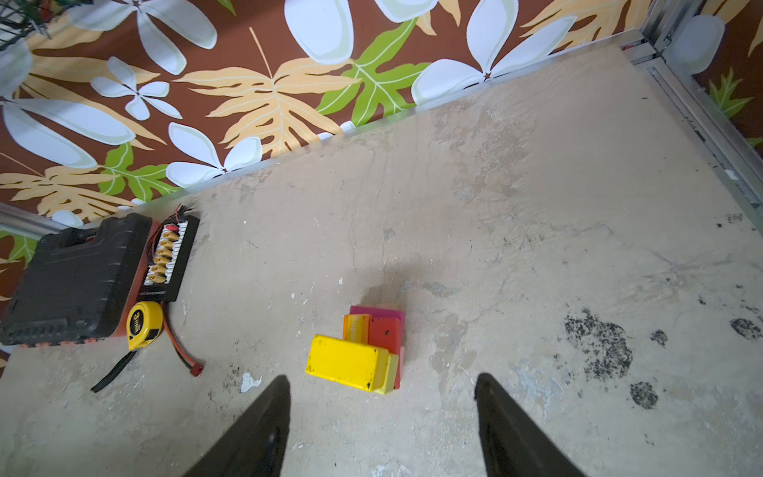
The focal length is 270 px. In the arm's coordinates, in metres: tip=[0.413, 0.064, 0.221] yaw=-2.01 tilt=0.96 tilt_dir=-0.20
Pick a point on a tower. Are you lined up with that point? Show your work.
Tower: at (359, 351)
Spot straight below the gripper: (443, 381)
Gap right in the image ≈ -0.051 m
Gap up in the image ≈ 0.021 m
Image right, in the arm's axes = (cos(yaw), sin(yaw)) = (cos(-2.01), sin(-2.01)) = (-0.425, -0.905)
Image up, in the arm's axes = (-sin(yaw), cos(yaw)) = (0.905, -0.425)
Move = gap right * image right + gap up * image up = -0.051 * (-0.425, -0.905) + 0.021 * (0.905, -0.425) = (0.041, 0.037) m
New position = tip + move = (0.413, 0.064) + (0.041, 0.037) = (0.454, 0.101) m
Distance to move = sqrt(0.041^2 + 0.037^2) = 0.055 m
Lined up (within 0.02 m)? 0.055 >= 0.02, so no
